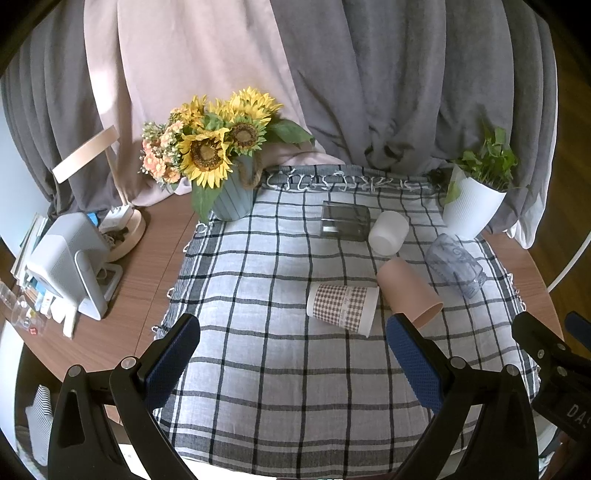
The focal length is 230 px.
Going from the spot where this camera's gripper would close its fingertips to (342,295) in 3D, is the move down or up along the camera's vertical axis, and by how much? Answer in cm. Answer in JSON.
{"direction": "down", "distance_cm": 2.5}

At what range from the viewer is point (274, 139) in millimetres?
432

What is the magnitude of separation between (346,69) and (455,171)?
309 millimetres

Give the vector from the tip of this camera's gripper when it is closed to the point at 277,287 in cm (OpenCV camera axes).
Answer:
(-2.4, 2.6, 24.4)

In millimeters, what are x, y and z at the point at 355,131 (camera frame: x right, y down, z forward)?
(143, -271, 450)

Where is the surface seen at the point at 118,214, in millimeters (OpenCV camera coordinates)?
(-467, -97, 470)

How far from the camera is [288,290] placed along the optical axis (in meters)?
0.372

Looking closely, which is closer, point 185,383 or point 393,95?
point 185,383

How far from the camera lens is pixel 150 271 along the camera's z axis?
0.417 meters

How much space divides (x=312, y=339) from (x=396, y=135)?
473 millimetres

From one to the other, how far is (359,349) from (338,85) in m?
0.482

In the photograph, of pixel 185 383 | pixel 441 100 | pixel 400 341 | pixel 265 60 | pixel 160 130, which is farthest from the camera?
pixel 441 100

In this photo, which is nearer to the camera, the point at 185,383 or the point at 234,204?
the point at 185,383

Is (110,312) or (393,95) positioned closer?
(110,312)

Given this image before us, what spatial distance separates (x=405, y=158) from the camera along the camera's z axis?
1.542 feet

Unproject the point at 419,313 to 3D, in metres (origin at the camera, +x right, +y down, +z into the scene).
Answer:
(0.167, 0.083, 0.258)

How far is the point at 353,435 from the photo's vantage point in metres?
0.214

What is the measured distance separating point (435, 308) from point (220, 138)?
1.315 feet

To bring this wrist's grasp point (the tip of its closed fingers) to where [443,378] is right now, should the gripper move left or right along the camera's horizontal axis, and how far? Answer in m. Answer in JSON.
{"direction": "right", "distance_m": 0.051}

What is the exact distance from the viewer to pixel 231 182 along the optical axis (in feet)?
1.338

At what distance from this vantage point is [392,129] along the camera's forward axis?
17.44 inches

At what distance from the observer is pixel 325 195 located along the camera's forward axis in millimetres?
540

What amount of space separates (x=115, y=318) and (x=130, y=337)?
6.9 cm

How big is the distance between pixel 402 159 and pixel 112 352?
0.756 m

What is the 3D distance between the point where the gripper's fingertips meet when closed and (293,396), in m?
0.204

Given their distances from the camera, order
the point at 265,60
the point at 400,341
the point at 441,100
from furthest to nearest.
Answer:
the point at 441,100, the point at 265,60, the point at 400,341

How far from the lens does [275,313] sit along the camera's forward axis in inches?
13.58
